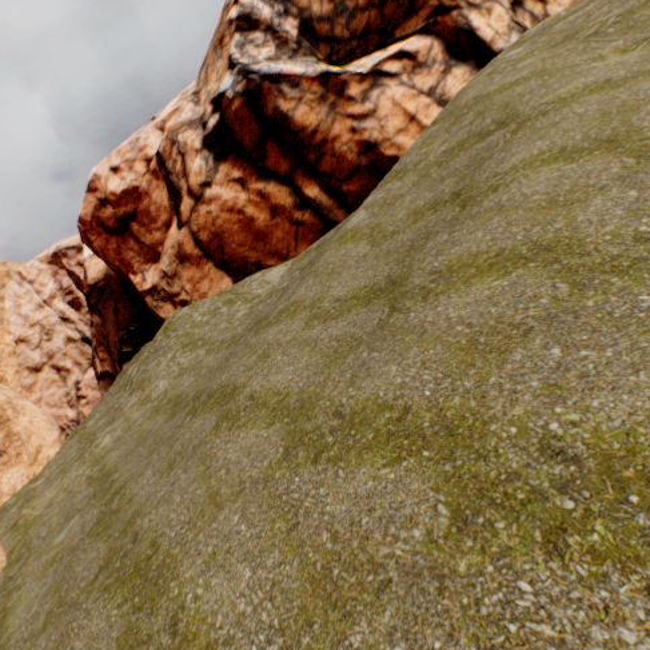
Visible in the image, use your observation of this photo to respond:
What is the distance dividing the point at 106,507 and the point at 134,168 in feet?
71.0

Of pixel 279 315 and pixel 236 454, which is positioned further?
pixel 279 315

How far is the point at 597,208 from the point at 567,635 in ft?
18.0

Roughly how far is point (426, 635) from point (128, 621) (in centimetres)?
406

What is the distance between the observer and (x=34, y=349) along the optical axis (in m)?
53.0

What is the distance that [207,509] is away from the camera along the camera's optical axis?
20.4 ft

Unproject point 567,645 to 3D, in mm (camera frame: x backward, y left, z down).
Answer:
(-2571, -1349, 1796)

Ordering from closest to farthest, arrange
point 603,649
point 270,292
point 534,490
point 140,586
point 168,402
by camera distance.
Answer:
point 603,649 < point 534,490 < point 140,586 < point 168,402 < point 270,292

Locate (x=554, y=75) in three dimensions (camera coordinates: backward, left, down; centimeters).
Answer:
(-1211, -622, -684)

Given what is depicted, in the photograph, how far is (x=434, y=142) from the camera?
47.5 ft

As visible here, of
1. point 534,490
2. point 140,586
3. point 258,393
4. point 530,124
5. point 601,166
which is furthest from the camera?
point 530,124

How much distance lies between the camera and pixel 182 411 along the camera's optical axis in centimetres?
1234

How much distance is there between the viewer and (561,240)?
6.09 meters

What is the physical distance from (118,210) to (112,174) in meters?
2.21

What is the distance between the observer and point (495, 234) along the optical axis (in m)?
7.25

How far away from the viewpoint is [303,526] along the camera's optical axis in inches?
184

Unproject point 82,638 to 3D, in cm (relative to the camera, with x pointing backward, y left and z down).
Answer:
(-565, 332, 427)

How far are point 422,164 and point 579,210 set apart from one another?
8169 mm

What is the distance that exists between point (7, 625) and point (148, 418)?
7994 millimetres

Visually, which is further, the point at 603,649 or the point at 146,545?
the point at 146,545

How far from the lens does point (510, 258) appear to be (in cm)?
643

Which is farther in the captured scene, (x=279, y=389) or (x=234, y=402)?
(x=234, y=402)

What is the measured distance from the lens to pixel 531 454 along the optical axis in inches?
148
